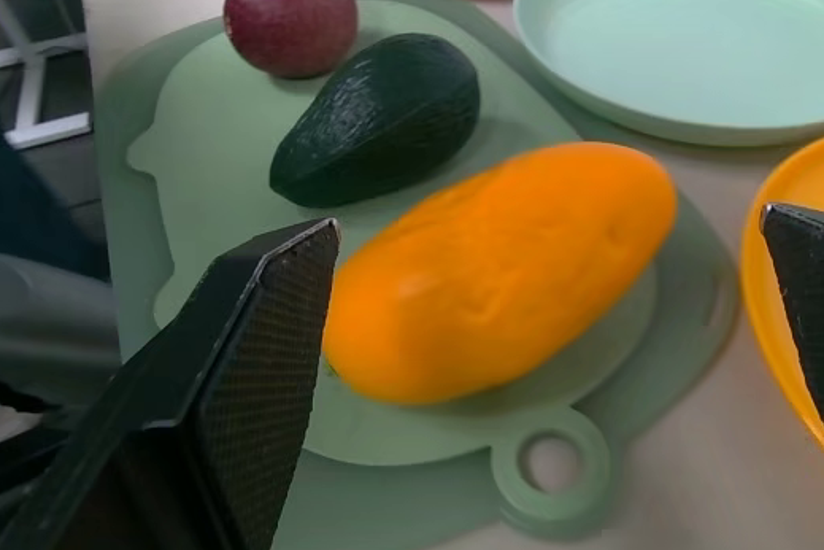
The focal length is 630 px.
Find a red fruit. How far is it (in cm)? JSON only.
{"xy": [289, 7], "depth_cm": 28.1}
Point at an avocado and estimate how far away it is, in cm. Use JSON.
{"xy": [396, 112], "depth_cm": 22.6}
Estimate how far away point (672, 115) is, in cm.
27.3
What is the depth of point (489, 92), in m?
0.298
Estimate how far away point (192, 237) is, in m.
0.238
